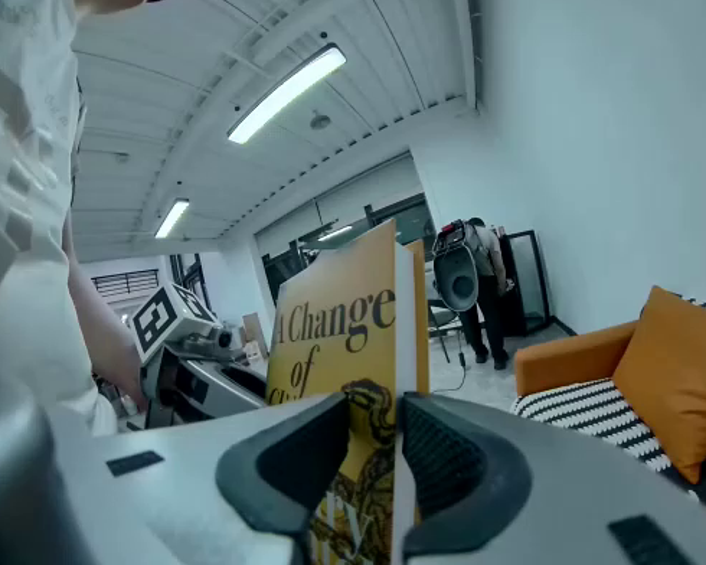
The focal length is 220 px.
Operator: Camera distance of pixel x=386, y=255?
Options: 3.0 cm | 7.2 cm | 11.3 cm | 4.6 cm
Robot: 11.3 cm
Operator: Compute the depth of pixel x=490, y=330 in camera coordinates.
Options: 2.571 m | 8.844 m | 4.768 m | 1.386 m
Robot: 1.386 m
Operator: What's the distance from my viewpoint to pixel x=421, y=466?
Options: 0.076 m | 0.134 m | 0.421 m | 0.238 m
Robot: 0.076 m
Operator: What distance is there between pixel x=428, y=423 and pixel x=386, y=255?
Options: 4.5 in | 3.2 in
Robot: 3.2 in
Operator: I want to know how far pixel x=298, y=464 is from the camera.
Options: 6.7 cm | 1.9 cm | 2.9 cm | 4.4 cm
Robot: 6.7 cm
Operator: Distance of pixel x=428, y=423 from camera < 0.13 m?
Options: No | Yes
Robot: Yes
